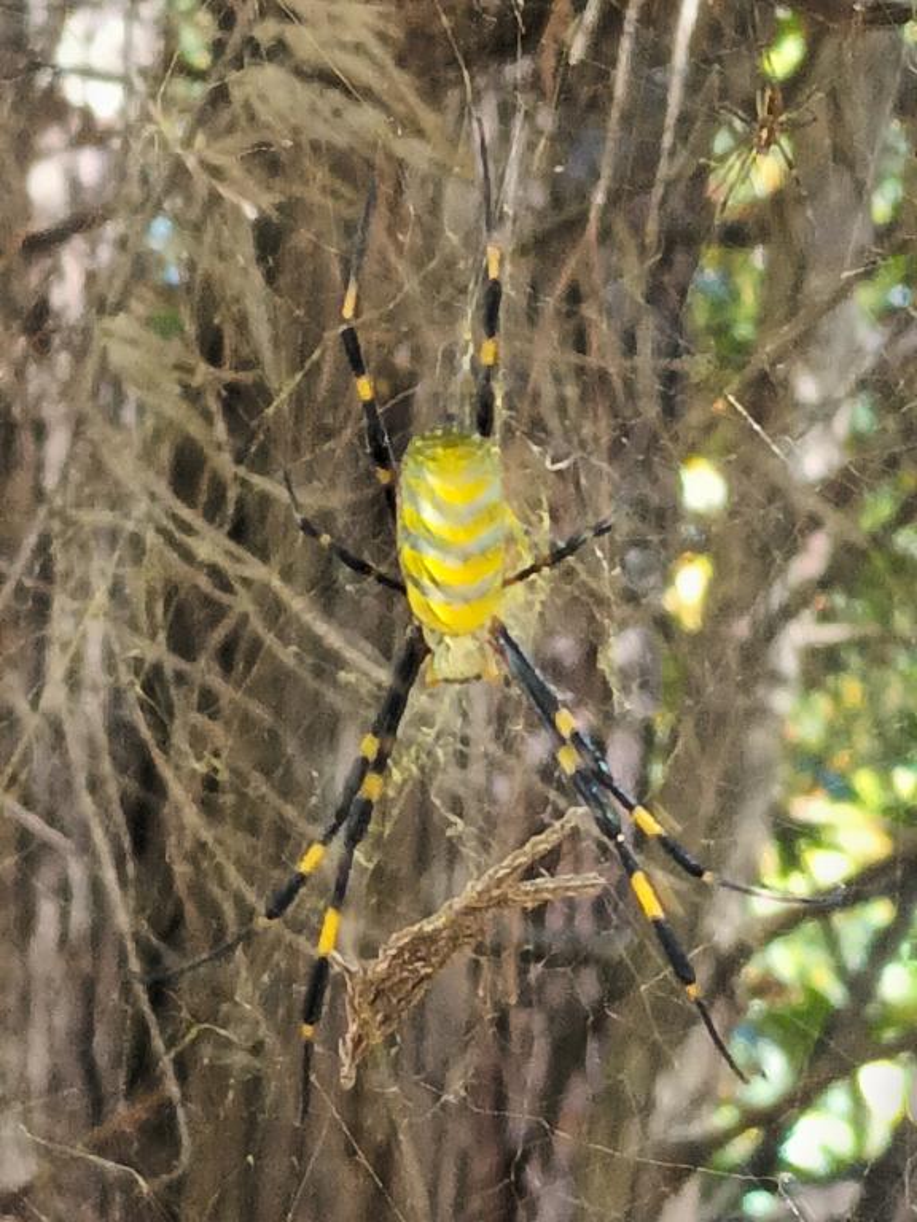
Q1. What is the depth value of the small spider seen at (757,151)? (Unit: millimetres)
A1. It's roughly 167 millimeters from the lens.

Q2. Any idea how far the small spider seen at (757,151) is from the yellow and black spider seen at (464,648)? (Unit: millimetres)
A2. Roughly 54 millimeters.

Q3. Tell me how far into the scene the debris in web seen at (449,937) sits, measured from the camera. (Unit: millimetres)
A3. That's 170 millimeters.

Q4. Estimate depth: the yellow and black spider seen at (464,648). (Unit: millimetres)
A4. Estimated at 165 millimeters.

Q5. Estimate depth: pixel (801,630). (Unit: millimetres)
A5. Somewhere near 171 millimeters.

Q6. How far is pixel (621,35) from me, looking through this camera? (Unit: millimetres)
A6. 166 millimeters, roughly.

Q7. Give me the range from the camera to pixel (573,66). (Unit: millimetres)
A7. Looks like 166 millimeters.

Q8. Determine whether pixel (761,307) is located at a distance greater than 90 millimeters from the camera. Write 1 for yes and 0 for no.
A8. 1

